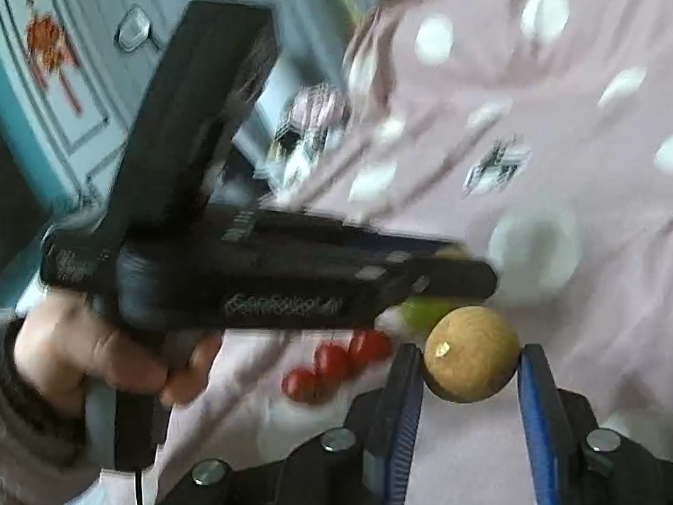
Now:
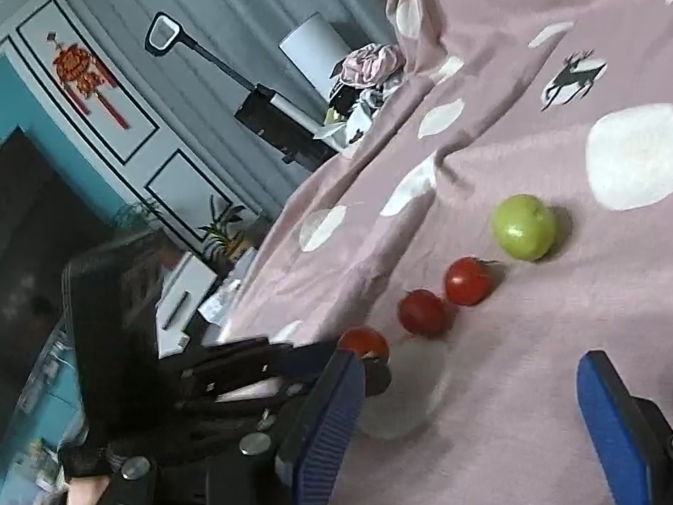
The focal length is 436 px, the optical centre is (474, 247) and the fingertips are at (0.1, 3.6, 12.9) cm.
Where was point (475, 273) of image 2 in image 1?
[378, 335]
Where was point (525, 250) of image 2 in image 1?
[422, 323]
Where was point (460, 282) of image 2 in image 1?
[364, 341]
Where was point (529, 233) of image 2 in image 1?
[427, 310]
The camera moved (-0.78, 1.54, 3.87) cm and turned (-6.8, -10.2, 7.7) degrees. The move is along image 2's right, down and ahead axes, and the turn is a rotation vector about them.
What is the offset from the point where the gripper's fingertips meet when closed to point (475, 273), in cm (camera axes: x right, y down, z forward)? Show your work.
In image 1: (378, 335)
Lens distortion: too large to triangulate
Depth ≈ 24.9 cm
Right of the camera = (x - centre x) × depth / focal length = (475 - 474) × 24.9 / 436 = 0.1 cm
Down from the camera = (y - centre y) × depth / focal length = (273 - 247) × 24.9 / 436 = 1.5 cm
Offset = (right, down, depth) - fingertips = (0.1, 1.5, 24.9) - (0.1, 3.6, 12.9) = (0.0, -2.1, 12.0) cm
Would the fingertips close on that exact spot? no
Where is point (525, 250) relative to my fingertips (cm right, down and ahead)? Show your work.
In image 1: (422, 323)
Lens distortion: too large to triangulate
Depth ≈ 24.0 cm
Right of the camera = (x - centre x) × depth / focal length = (525 - 474) × 24.0 / 436 = 2.8 cm
Down from the camera = (y - centre y) × depth / focal length = (250 - 247) × 24.0 / 436 = 0.2 cm
Offset = (right, down, depth) - fingertips = (2.8, 0.2, 24.0) - (0.1, 3.6, 12.9) = (2.7, -3.4, 11.1) cm
Would the fingertips close on that exact spot? no
